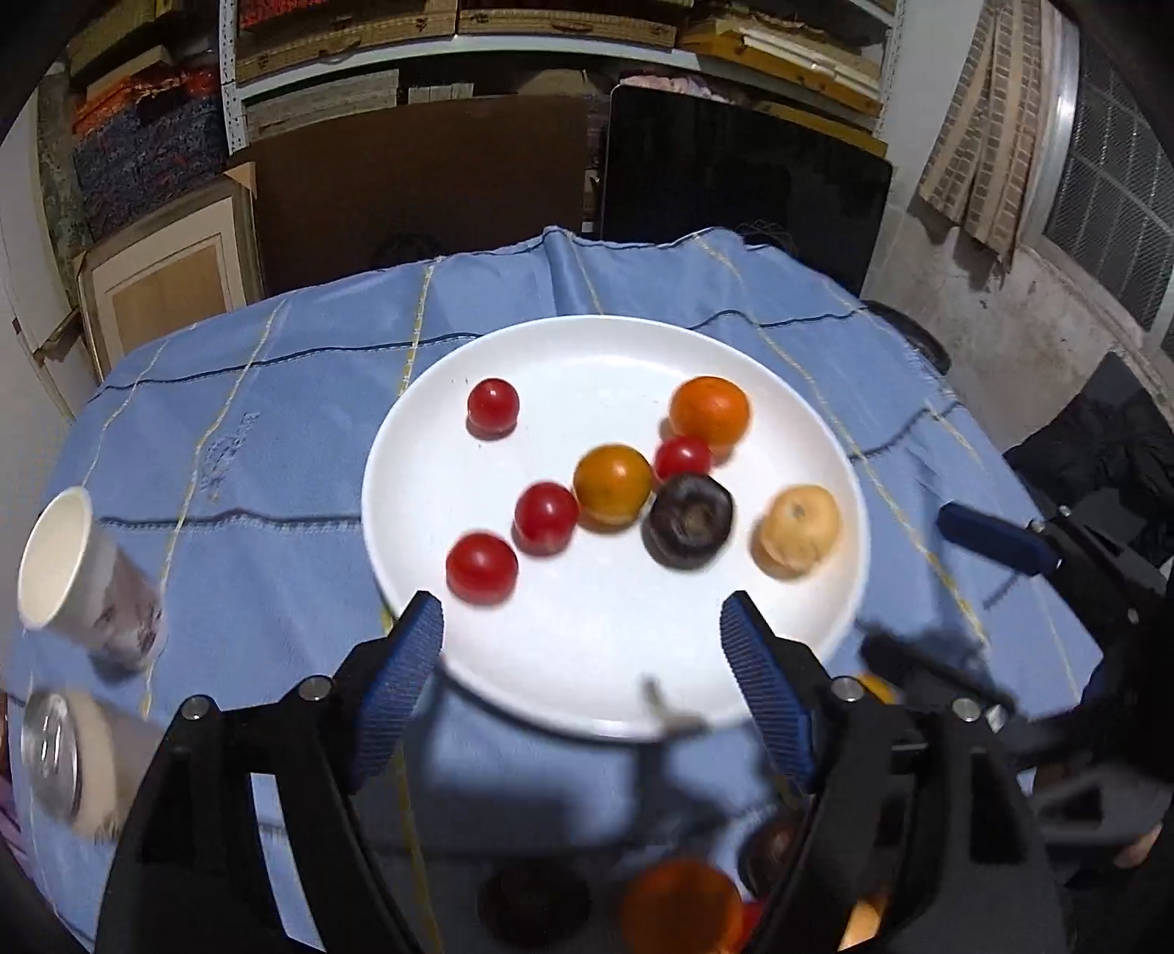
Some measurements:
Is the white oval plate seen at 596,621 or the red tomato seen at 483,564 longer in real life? The white oval plate
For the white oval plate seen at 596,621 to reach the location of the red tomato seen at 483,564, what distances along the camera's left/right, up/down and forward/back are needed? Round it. Left: 0.05 m, up: 0.03 m and back: 0.01 m
